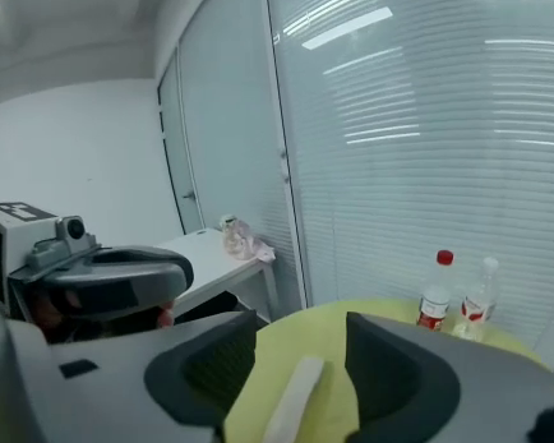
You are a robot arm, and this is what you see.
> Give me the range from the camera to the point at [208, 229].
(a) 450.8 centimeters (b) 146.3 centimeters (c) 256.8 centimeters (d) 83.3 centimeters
b
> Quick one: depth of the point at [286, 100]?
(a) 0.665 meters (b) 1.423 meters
a
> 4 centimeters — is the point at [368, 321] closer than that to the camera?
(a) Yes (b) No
b
